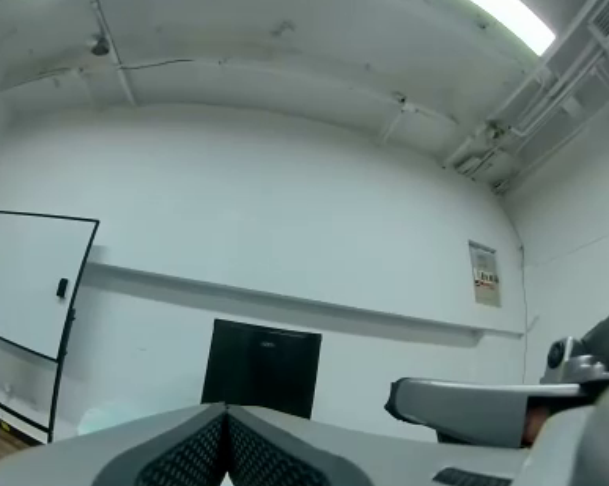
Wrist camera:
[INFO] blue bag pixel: No blue bag in this image.
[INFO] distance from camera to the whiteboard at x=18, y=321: 0.68 metres.
